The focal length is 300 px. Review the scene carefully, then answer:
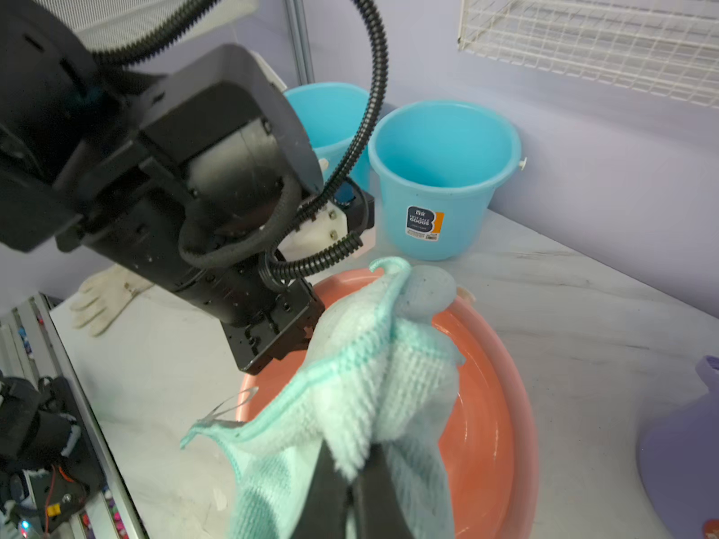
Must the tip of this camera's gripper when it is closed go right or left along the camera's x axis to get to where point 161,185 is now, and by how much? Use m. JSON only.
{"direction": "left", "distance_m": 0.077}

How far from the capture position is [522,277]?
0.537 m

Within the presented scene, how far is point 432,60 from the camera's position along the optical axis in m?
0.545

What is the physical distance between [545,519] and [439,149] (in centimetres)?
52.0

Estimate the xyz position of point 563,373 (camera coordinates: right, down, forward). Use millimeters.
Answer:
(289, 136, 443)

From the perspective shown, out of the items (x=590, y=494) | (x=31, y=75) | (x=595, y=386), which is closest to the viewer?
(x=31, y=75)

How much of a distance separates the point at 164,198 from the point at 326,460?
0.123 meters

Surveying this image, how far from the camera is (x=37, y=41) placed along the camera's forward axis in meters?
0.103

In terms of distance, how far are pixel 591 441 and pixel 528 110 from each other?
45.1cm

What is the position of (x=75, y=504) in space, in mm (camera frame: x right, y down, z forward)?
(-365, 280, 376)

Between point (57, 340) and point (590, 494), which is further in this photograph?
point (57, 340)

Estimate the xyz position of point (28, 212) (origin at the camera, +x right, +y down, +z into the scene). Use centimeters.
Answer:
(-12.4, -2.0, 10.7)

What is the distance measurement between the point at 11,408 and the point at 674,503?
0.715m

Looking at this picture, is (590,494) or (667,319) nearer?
(590,494)

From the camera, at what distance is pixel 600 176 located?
19.03 inches

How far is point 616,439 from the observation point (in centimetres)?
39.4

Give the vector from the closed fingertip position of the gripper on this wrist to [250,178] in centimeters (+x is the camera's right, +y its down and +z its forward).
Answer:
(-4.3, -8.5, 3.0)

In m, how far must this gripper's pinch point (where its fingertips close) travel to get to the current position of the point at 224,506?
0.395

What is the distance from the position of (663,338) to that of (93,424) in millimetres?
856

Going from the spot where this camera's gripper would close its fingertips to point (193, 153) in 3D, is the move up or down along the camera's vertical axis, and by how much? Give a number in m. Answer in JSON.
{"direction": "up", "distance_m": 0.093}

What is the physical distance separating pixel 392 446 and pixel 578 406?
0.461 meters

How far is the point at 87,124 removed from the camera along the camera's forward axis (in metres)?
0.123

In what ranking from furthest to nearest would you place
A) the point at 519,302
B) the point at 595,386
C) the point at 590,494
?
the point at 519,302, the point at 595,386, the point at 590,494

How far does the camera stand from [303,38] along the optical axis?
731mm

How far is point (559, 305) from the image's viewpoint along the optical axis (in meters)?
0.504

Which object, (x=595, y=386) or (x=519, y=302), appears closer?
(x=595, y=386)

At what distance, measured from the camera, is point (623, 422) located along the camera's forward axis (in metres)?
0.404
